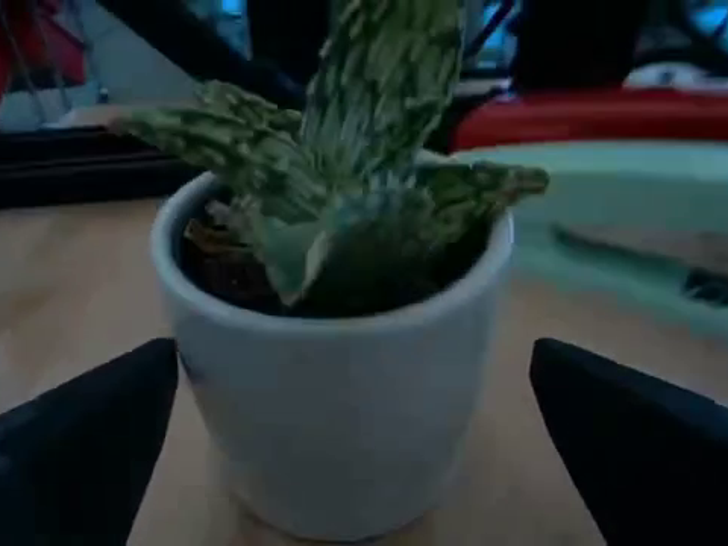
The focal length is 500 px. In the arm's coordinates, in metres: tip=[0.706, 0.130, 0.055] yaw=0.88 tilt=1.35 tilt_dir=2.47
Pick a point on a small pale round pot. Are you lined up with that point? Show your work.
Small pale round pot: pixel (337, 396)
Going straight down, the gripper lands at: (355, 463)
Error right in the picture: about -0.003 m
Error up in the picture: about -0.022 m (measured parallel to the ground, though from here the point appears above the landing spot)
Picture right, in the arm's axes = (cos(yaw), sin(yaw)) = (cos(0.88), sin(0.88)) = (0.637, 0.771)
Picture up, in the arm's axes = (-sin(yaw), cos(yaw)) = (-0.771, 0.637)
Move = error right * picture right + error up * picture up = -0.003 * (0.637, 0.771) + (-0.022) * (-0.771, 0.637) = (0.015, -0.016) m
Goal = tip + move = (0.706, 0.130) + (0.015, -0.016) = (0.721, 0.114) m
Length of the move = sqrt(0.015^2 + (-0.016)^2) = 0.022 m
Lined up (within 0.02 m)? 0.022 >= 0.02, so no
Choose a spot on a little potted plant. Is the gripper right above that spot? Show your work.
Little potted plant: pixel (334, 439)
Going straight down, the gripper lands at: (355, 463)
Error right in the picture: about -0.003 m
Error up in the picture: about -0.021 m (measured parallel to the ground, though from here the point appears above the landing spot)
Picture right, in the arm's axes = (cos(yaw), sin(yaw)) = (cos(0.88), sin(0.88)) = (0.637, 0.771)
Picture up, in the arm's axes = (-sin(yaw), cos(yaw)) = (-0.771, 0.637)
Move = error right * picture right + error up * picture up = -0.003 * (0.637, 0.771) + (-0.021) * (-0.771, 0.637) = (0.014, -0.016) m
Goal = tip + move = (0.706, 0.130) + (0.014, -0.016) = (0.720, 0.114) m
Length of the move = sqrt(0.014^2 + (-0.016)^2) = 0.021 m
Lined up (within 0.02 m)? 0.021 >= 0.02, so no
